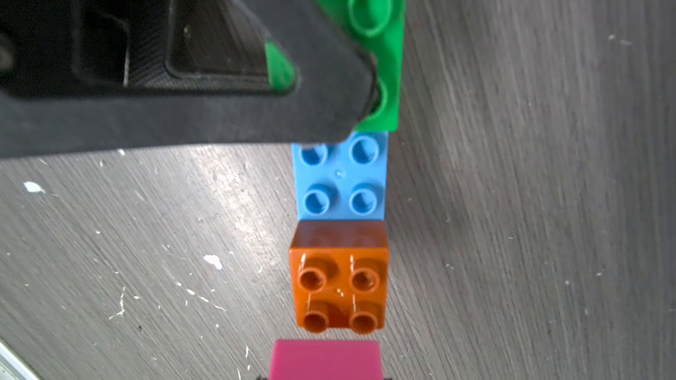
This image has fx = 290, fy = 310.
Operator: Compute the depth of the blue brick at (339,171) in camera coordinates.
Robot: 0.089 m
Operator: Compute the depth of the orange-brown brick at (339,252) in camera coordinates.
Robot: 0.086 m
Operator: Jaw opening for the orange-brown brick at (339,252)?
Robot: 0.029 m
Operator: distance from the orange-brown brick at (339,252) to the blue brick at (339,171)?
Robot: 0.023 m
